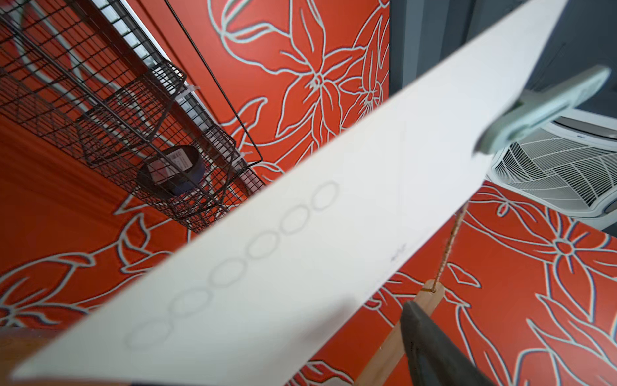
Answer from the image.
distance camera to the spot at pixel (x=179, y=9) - 31 centimeters
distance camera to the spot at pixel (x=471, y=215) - 66 centimeters
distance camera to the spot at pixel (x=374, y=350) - 58 centimeters
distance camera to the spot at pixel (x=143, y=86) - 32 centimeters
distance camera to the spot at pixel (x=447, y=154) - 8 centimeters
